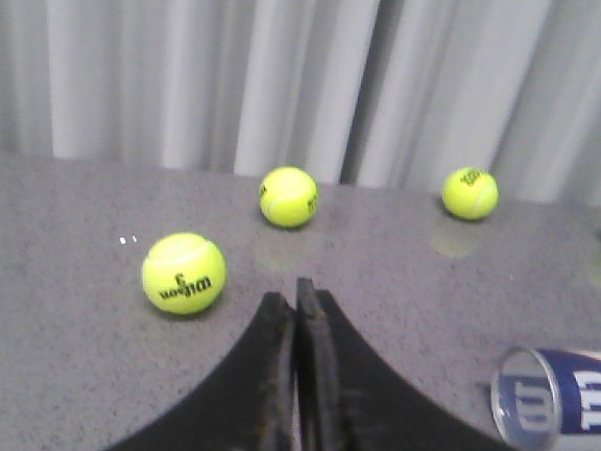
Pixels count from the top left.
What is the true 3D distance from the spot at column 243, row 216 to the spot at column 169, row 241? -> I get 184 millimetres.
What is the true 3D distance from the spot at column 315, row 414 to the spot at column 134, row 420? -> I get 300 millimetres.
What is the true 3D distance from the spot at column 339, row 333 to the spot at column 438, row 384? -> I get 355 millimetres.
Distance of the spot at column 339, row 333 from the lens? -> Maybe 98 millimetres.
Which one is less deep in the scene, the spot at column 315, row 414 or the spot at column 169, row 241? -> That's the spot at column 315, row 414.
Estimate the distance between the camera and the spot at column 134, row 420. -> Somewhere near 349 millimetres.
